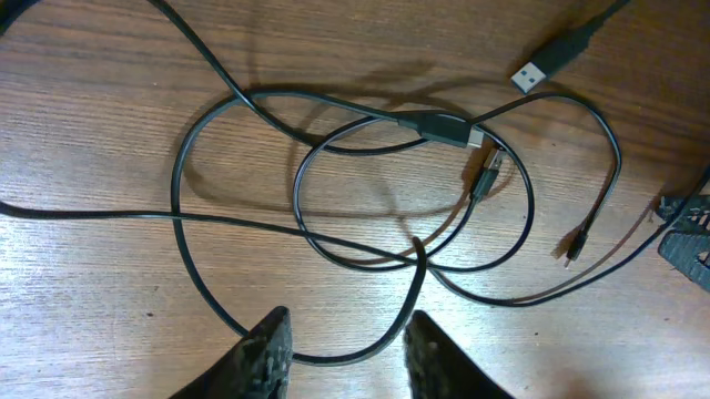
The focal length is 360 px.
[request] What's the depth of pixel x=620, y=77 in this frame?
[reply] ~21.2 cm.
[request] How far does pixel x=63, y=93 lie from the point of view of this shot?
[reply] ~15.7 cm.
[request] What distance is pixel x=539, y=316 from the camera at?
[reply] ~29.9 cm.
[request] Please report the distance between the lens and pixel x=347, y=91.
[reply] ~18.3 cm.
